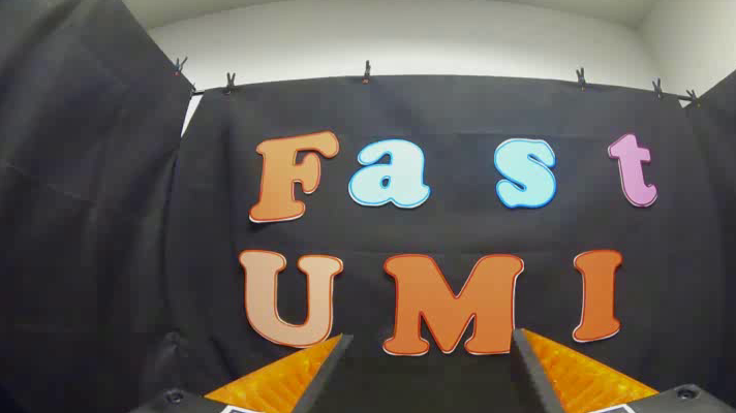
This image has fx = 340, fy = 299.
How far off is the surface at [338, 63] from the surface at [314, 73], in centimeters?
20.4 centimeters
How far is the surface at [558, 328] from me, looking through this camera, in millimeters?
650 millimeters
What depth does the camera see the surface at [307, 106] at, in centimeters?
110.7 centimeters
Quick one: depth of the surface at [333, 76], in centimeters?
116.9 centimeters
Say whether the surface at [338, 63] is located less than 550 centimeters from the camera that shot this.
yes
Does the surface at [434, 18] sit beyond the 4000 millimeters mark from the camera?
no
